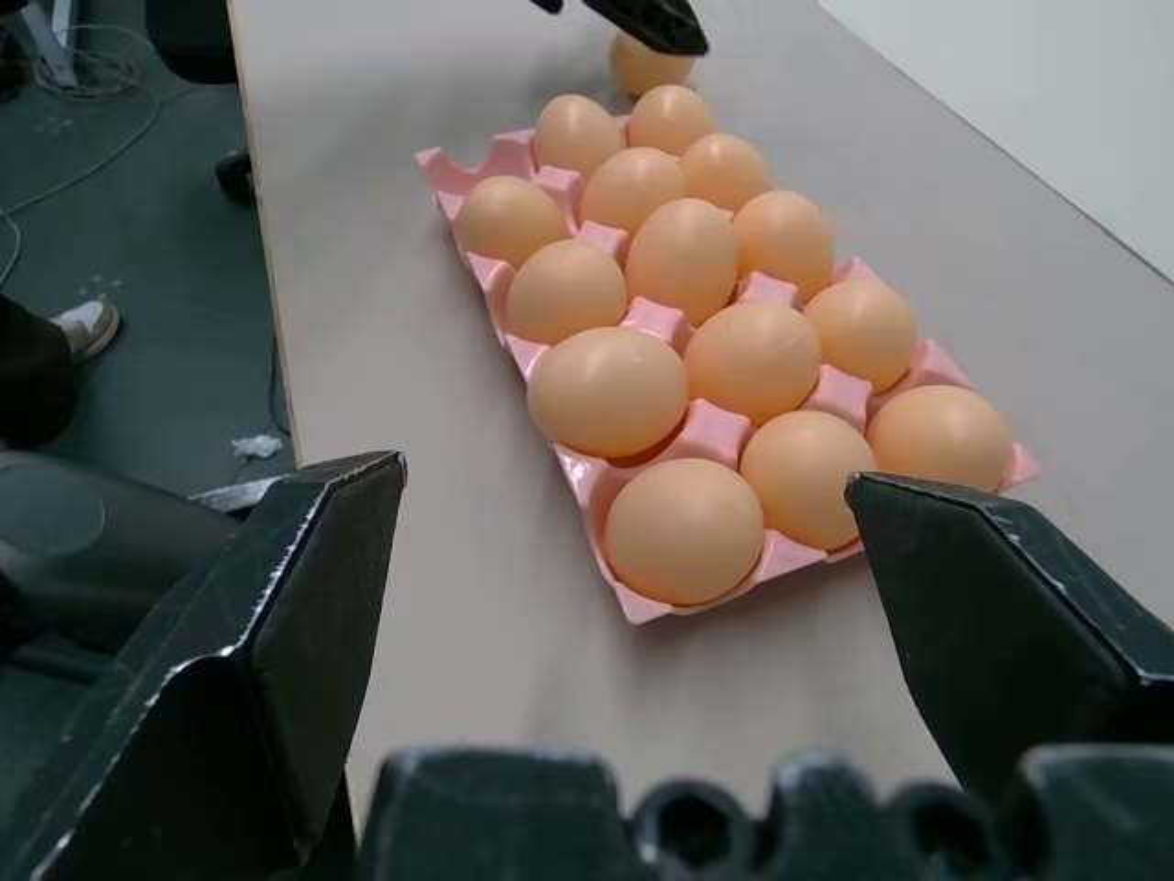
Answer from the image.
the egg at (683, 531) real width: 43 mm
